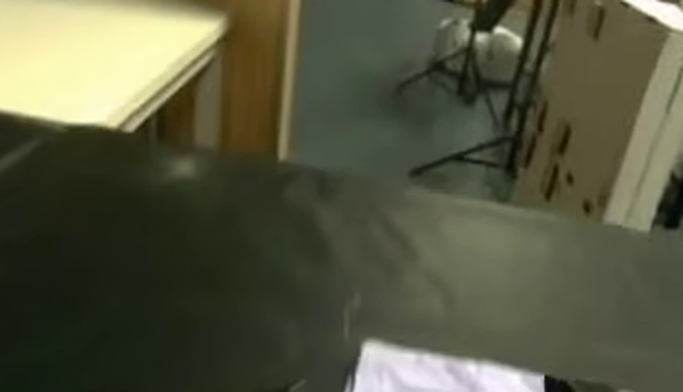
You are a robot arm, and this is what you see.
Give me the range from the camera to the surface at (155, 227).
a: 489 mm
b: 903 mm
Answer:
a
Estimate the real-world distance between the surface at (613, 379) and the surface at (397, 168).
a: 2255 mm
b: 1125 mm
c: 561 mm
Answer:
a
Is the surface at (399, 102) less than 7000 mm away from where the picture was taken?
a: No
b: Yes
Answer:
b
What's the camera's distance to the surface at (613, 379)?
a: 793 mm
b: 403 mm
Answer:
b
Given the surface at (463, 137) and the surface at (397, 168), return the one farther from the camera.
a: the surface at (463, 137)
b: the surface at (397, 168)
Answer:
a
